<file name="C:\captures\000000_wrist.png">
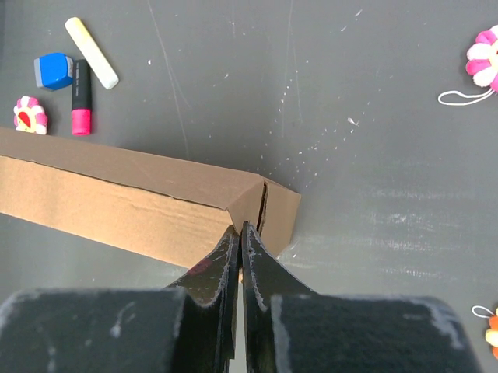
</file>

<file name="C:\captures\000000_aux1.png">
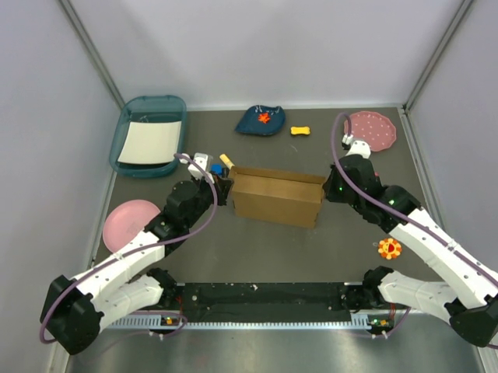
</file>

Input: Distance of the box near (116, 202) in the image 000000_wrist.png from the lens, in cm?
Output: 19.5
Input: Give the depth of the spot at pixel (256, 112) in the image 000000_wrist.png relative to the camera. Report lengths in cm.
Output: 36.5
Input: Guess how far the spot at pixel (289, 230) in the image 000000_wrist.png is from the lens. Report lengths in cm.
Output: 33.3
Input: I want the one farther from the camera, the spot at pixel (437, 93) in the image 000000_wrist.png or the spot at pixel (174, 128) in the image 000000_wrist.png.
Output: spot at pixel (174, 128) in the image 000000_wrist.png
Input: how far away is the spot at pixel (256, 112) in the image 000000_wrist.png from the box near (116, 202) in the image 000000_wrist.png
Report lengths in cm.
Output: 21.8
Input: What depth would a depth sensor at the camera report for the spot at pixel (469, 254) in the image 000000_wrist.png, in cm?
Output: 30.4
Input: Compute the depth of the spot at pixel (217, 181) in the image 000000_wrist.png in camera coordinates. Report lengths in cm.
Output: 19.8
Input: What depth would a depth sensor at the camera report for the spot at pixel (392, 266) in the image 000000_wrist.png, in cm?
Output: 32.2
